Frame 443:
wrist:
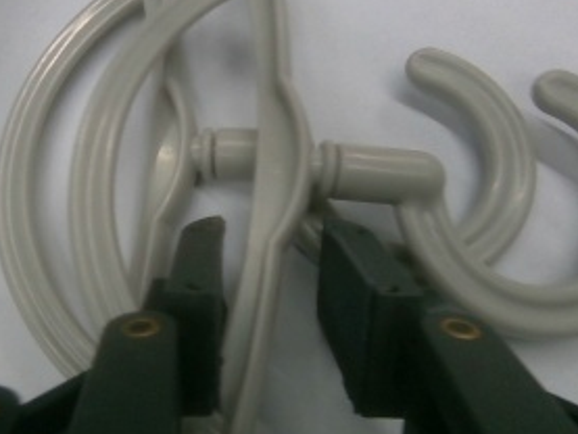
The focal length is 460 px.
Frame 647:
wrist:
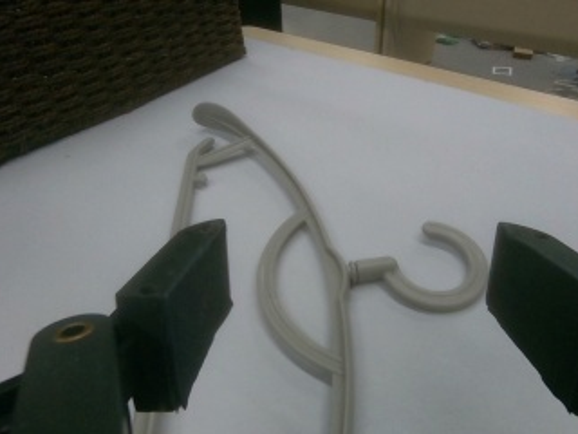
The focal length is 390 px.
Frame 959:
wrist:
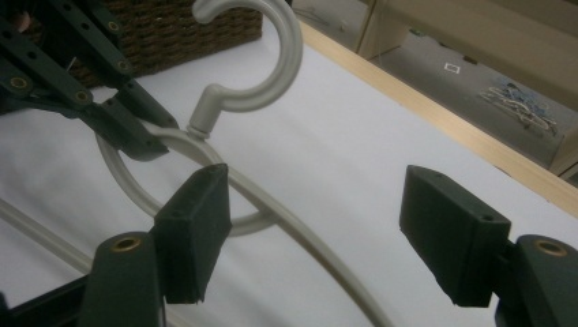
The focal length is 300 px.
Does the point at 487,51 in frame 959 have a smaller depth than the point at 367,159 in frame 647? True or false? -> false
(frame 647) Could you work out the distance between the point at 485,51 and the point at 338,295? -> approximately 245.1 centimetres
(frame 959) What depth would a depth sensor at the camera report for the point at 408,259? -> approximately 25.1 centimetres
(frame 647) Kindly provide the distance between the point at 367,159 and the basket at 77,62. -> approximately 27.4 centimetres
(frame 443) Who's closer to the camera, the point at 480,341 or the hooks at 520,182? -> the point at 480,341
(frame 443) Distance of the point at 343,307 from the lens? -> approximately 8.1 centimetres
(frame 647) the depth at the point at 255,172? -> approximately 32.1 centimetres
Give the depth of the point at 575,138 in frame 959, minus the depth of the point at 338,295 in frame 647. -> 121.7 centimetres
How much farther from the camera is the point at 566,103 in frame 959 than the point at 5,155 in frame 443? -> 111.6 centimetres
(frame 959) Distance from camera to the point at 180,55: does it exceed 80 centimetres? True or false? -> false
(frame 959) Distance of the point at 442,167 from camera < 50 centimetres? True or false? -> true
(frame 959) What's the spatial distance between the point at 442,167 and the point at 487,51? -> approximately 133.6 centimetres
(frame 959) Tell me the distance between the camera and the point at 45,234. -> approximately 21.5 centimetres
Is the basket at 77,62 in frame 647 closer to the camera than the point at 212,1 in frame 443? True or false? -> false
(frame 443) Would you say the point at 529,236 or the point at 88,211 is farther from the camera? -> the point at 529,236
